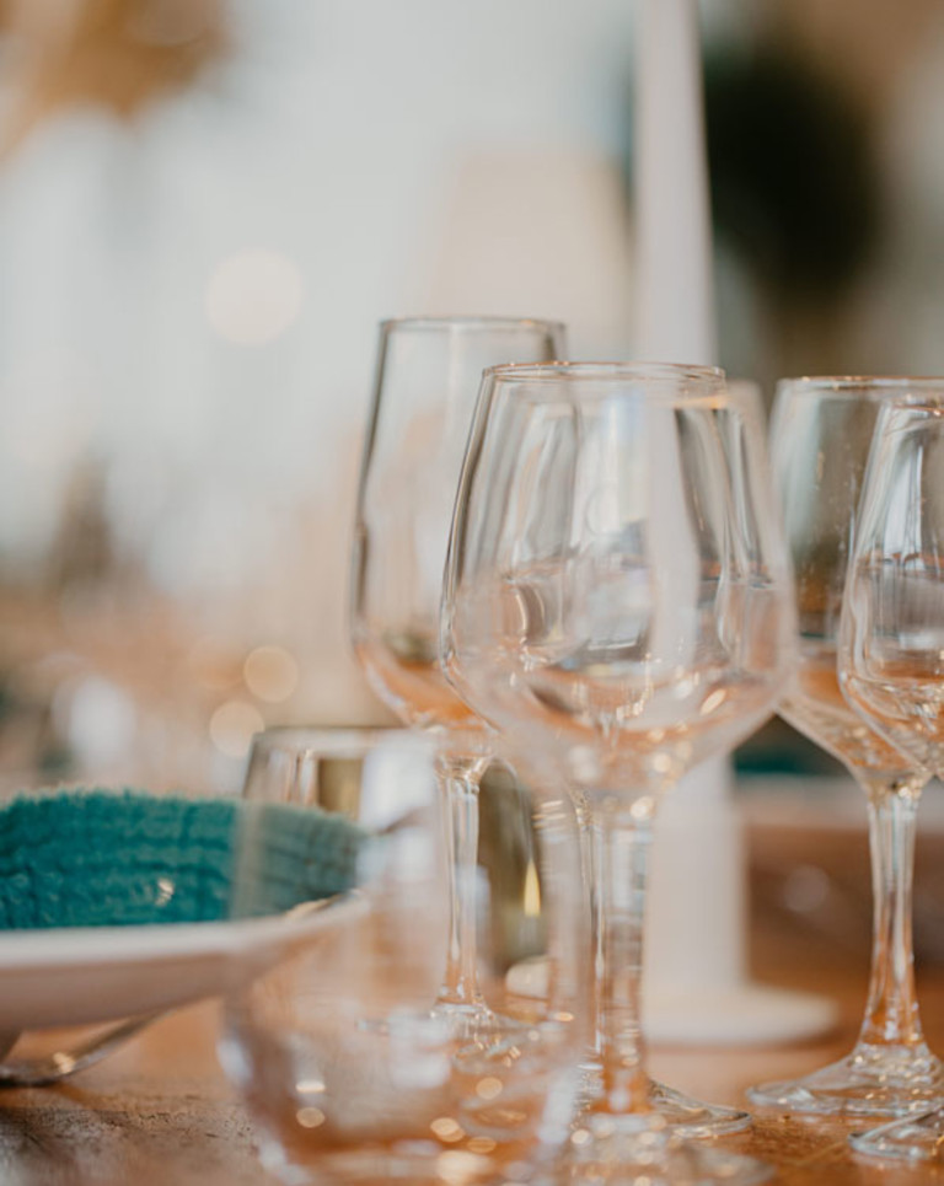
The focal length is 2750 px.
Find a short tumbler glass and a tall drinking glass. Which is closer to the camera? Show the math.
Short tumbler glass: pixel (382, 976), depth ≈ 64.6 cm
Tall drinking glass: pixel (416, 558), depth ≈ 87.5 cm
Comparison: 64.6 < 87.5
Closer to the camera: short tumbler glass
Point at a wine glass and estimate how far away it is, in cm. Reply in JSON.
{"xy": [620, 653], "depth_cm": 66.3}
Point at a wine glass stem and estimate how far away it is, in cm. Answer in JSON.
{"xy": [618, 948], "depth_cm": 67.6}
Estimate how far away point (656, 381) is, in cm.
66.9
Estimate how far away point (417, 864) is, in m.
0.674
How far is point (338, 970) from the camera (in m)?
0.636
